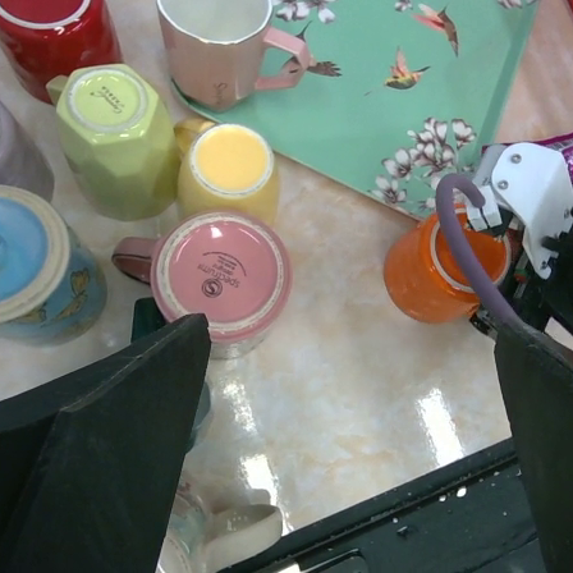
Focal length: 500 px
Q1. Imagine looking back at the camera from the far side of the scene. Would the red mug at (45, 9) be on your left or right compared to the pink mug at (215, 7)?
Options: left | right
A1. right

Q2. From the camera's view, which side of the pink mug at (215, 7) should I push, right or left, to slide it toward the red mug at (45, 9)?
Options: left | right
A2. right

